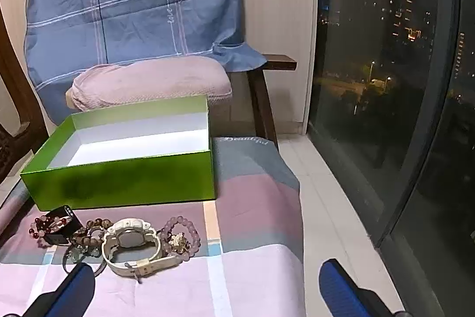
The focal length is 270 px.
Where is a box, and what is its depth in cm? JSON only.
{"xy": [155, 172], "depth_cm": 31.9}
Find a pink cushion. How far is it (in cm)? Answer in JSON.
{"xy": [104, 84], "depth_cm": 57.3}
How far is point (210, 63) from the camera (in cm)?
68.4
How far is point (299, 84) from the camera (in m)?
1.186
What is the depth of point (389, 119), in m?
0.703
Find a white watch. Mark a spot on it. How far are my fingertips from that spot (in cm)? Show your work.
Where the fingertips would meet: at (210, 261), depth: about 12.9 cm
White watch: at (128, 233), depth: about 27.7 cm
Ahead = object depth - fingertip depth = 27.7 - 12.9 = 14.8 cm
Right of the fingertips: about -8.6 cm
Down from the fingertips: about 1.3 cm
Straight-line distance = sqrt(ahead^2 + right^2 + down^2) = sqrt(14.8^2 + (-8.6)^2 + 1.3^2) = 17.2 cm
